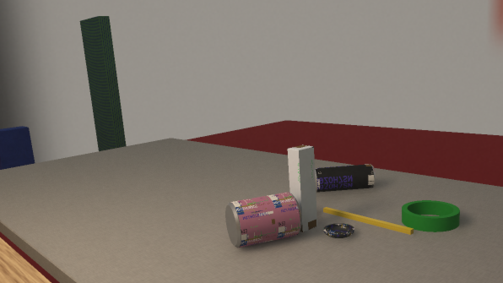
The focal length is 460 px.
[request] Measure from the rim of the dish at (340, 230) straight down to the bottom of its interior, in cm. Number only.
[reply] 0.8
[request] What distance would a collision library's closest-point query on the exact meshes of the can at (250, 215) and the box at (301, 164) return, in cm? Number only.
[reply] 0.5
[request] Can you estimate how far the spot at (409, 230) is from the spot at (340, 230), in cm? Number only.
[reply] 11.3
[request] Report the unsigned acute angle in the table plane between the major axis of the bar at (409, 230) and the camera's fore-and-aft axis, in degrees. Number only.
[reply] 40
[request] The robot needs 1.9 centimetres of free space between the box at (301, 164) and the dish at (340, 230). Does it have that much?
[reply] Yes.
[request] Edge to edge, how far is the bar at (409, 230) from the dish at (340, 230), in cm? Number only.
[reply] 4.5
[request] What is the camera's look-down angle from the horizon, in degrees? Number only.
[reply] 10
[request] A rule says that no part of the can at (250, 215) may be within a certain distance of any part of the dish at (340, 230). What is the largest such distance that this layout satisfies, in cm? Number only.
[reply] 4.0
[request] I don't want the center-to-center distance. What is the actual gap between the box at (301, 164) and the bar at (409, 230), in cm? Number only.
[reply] 6.4
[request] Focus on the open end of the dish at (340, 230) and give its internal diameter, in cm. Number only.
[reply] 4.5
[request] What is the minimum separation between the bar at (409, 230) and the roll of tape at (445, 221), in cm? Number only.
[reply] 1.5
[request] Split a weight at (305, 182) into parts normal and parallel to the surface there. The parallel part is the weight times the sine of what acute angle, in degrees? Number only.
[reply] 90
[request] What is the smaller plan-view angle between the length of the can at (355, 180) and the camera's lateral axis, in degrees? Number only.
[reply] 1
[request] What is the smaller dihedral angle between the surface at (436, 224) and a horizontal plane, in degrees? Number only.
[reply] 90
